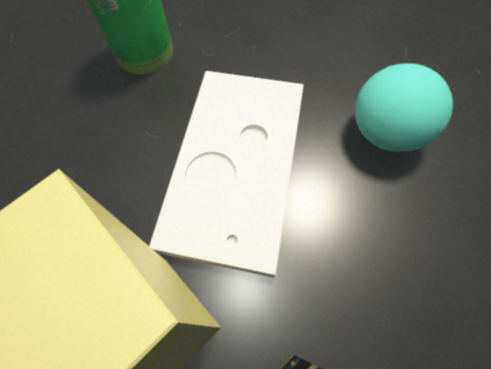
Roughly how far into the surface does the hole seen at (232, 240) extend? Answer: Approximately 0.5 cm.
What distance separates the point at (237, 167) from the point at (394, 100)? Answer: Approximately 12.2 cm.
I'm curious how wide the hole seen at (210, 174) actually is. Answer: Approximately 4.1 cm.
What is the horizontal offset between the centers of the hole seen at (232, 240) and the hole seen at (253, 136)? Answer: Approximately 8.7 cm.
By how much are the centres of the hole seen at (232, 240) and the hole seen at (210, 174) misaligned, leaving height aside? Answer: Approximately 5.4 cm.
